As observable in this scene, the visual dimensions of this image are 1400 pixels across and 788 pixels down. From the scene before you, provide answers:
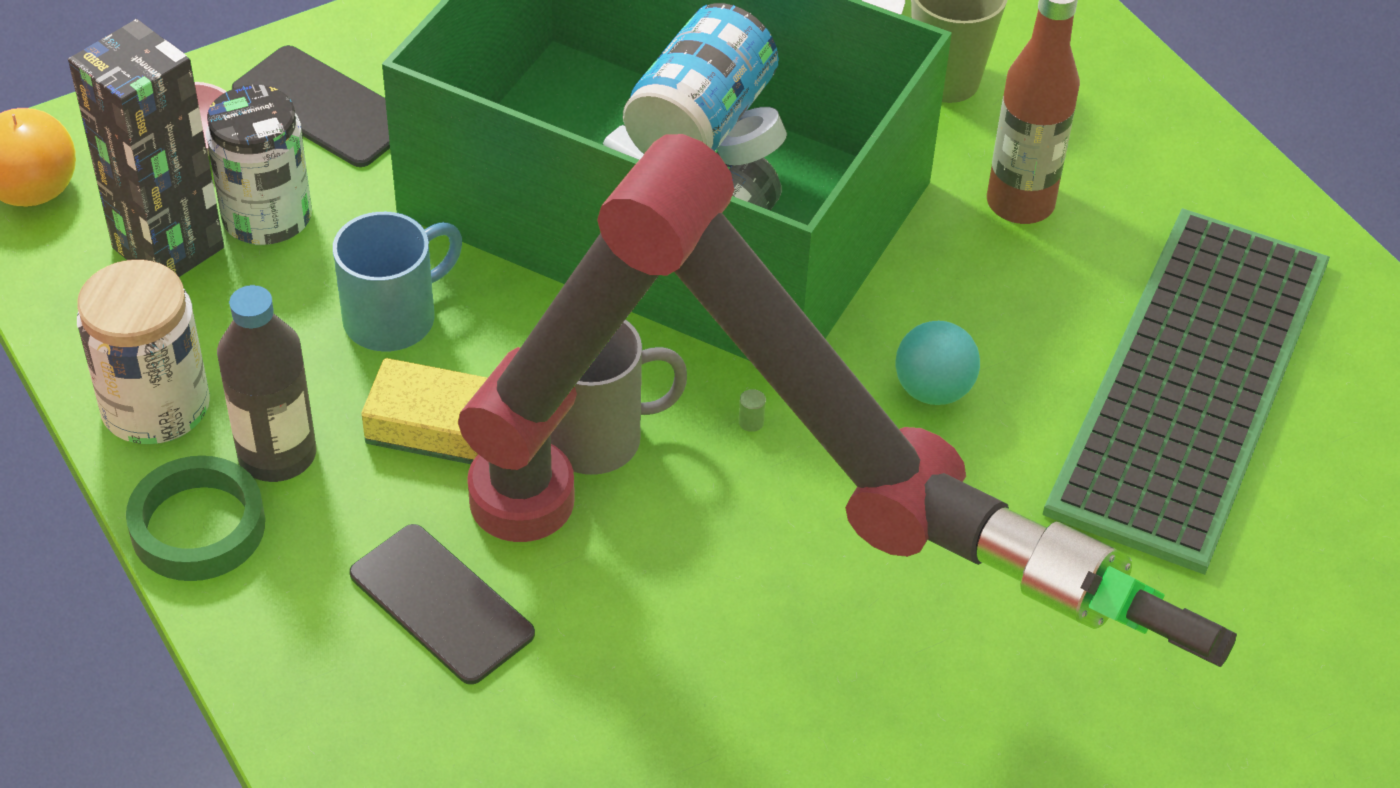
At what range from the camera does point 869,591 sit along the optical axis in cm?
175.1

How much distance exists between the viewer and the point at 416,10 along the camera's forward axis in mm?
2162

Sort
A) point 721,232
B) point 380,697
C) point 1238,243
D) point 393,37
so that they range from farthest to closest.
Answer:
point 393,37 → point 1238,243 → point 380,697 → point 721,232

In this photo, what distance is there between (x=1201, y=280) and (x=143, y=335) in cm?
85.5

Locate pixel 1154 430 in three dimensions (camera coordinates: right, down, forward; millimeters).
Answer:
(356, 29, 1838)

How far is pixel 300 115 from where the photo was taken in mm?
2055

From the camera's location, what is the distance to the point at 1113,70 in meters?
2.14

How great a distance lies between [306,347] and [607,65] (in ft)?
1.36

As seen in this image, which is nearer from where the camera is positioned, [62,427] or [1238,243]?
[62,427]

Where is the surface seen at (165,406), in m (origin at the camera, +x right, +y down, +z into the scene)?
(-0.408, 0.010, 1.788)

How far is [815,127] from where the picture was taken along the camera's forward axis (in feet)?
6.72

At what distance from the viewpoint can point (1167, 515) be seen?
1784mm

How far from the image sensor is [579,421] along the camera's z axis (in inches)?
69.61

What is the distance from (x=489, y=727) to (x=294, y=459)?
0.906ft

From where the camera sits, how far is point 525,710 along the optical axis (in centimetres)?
167.5

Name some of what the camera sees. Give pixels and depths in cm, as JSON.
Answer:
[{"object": "box", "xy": [148, 148], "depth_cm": 182.1}]

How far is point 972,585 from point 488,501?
1.206ft

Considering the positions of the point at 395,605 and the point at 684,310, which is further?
the point at 684,310
